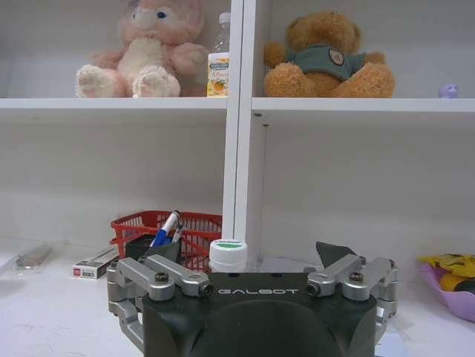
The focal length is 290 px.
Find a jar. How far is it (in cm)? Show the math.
Location: (228, 255)
Endpoints: (209, 255), (246, 255)
Size in pixels = 246 − 209 = 37 px
True size ≈ 3.1 cm
Depth = focal length × true size / size in pixels = 290 × 3.1 / 37 = 24.3 cm
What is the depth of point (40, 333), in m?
0.40
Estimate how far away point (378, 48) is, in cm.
61.7
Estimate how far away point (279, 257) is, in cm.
68.7
